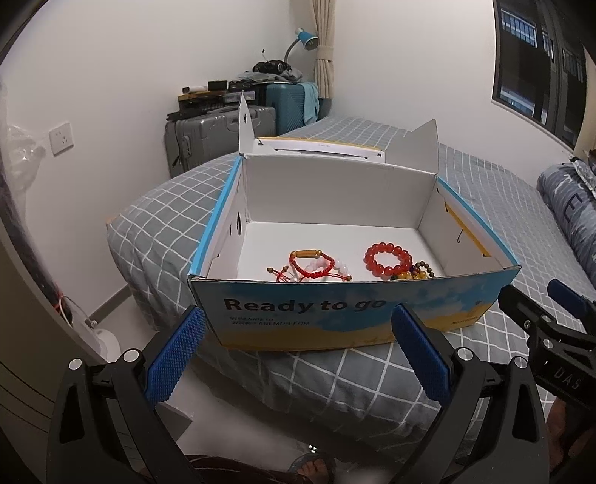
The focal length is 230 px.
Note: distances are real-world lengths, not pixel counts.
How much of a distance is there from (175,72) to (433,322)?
110.3cm

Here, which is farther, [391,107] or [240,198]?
[391,107]

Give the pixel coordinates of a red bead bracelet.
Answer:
(388, 261)

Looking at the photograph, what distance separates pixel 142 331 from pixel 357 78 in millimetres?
1715

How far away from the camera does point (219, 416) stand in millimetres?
575

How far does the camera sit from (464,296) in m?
0.187

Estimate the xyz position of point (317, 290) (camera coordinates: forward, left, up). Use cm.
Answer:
(15.5, -1.3, -3.3)

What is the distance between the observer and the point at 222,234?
216 millimetres

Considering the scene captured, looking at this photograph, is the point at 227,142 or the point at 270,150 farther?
the point at 227,142

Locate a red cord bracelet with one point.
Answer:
(312, 265)

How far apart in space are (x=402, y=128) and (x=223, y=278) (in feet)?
4.398

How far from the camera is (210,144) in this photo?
2.343 feet

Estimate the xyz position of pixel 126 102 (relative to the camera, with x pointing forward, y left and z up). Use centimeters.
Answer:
(55.3, 62.1, 51.1)

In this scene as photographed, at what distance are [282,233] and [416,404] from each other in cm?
31.0

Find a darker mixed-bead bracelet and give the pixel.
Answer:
[417,273]

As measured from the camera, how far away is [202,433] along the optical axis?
515mm

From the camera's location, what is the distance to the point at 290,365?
23.4cm

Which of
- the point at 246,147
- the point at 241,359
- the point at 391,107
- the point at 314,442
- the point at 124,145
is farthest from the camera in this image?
the point at 391,107

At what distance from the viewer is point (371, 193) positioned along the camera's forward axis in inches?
14.53

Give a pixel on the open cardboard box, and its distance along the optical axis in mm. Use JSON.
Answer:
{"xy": [351, 317], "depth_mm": 184}

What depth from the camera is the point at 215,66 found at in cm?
79.6
